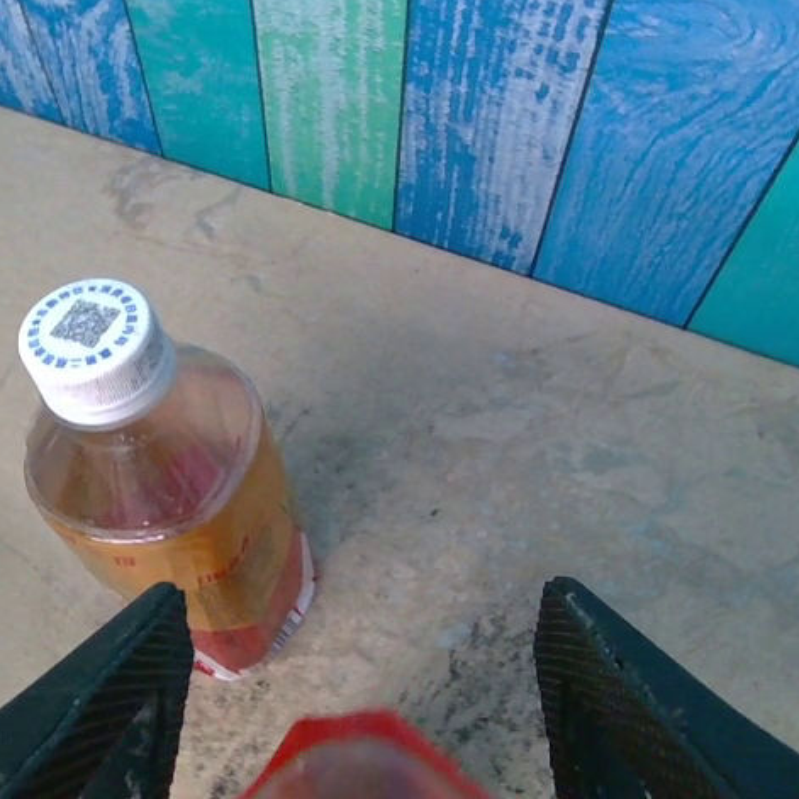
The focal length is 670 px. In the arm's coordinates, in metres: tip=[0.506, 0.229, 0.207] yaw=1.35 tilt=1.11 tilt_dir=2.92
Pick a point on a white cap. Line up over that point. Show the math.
White cap: pixel (94, 346)
Going straight down, the gripper lands at: (366, 769)
Gap right in the image ~ -0.056 m
Gap up in the image ~ 0.059 m
Image right, in the arm's axes = (cos(yaw), sin(yaw)) = (cos(1.35), sin(1.35)) = (0.219, 0.976)
Image up, in the arm's axes = (-sin(yaw), cos(yaw)) = (-0.976, 0.219)
Move = gap right * image right + gap up * image up = -0.056 * (0.219, 0.976) + 0.059 * (-0.976, 0.219) = (-0.070, -0.042) m
Goal = tip + move = (0.506, 0.229) + (-0.070, -0.042) = (0.436, 0.187) m
Distance to move = sqrt((-0.070)**2 + (-0.042)**2) = 0.082 m
Lined up to begin with (within 0.02 m)? 0.082 >= 0.02, so no
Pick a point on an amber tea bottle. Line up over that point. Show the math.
Amber tea bottle: pixel (167, 511)
Going straight down, the gripper lands at: (366, 769)
Gap right in the image ~ -0.049 m
Gap up in the image ~ 0.041 m
Image right, in the arm's axes = (cos(yaw), sin(yaw)) = (cos(1.35), sin(1.35)) = (0.219, 0.976)
Image up, in the arm's axes = (-sin(yaw), cos(yaw)) = (-0.976, 0.219)
Move = gap right * image right + gap up * image up = -0.049 * (0.219, 0.976) + 0.041 * (-0.976, 0.219) = (-0.051, -0.039) m
Goal = tip + move = (0.506, 0.229) + (-0.051, -0.039) = (0.455, 0.190) m
Distance to move = sqrt((-0.051)**2 + (-0.039)**2) = 0.064 m
Lined up to begin with (within 0.02 m)? 0.064 >= 0.02, so no
